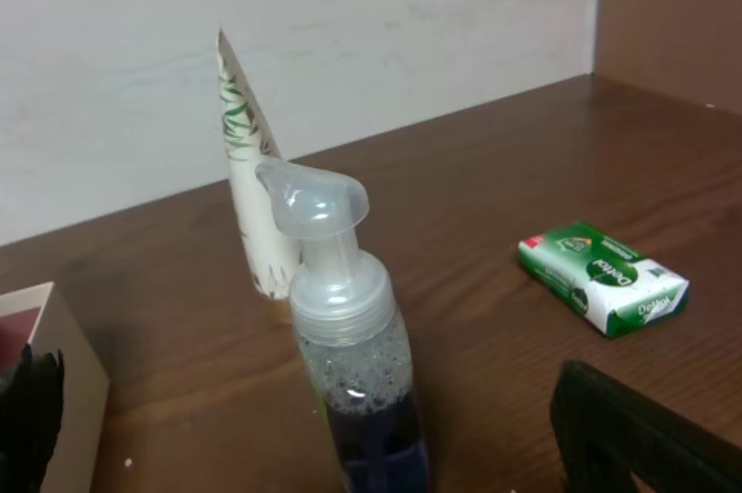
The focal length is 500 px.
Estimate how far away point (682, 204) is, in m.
0.40
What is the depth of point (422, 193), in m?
0.50
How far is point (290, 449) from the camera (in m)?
0.28
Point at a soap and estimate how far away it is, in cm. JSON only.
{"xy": [604, 276], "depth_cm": 30.7}
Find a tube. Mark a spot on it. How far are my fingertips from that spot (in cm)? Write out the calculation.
Where the fingertips would meet: pixel (304, 397), depth: about 9.5 cm
Tube: pixel (249, 186), depth: about 31.8 cm
Ahead = object depth - fingertip depth = 31.8 - 9.5 = 22.3 cm
Right of the fingertips: about -3.6 cm
Down from the fingertips: about -5.4 cm
Straight-line distance = sqrt(ahead^2 + right^2 + down^2) = sqrt(22.3^2 + (-3.6)^2 + (-5.4)^2) = 23.2 cm
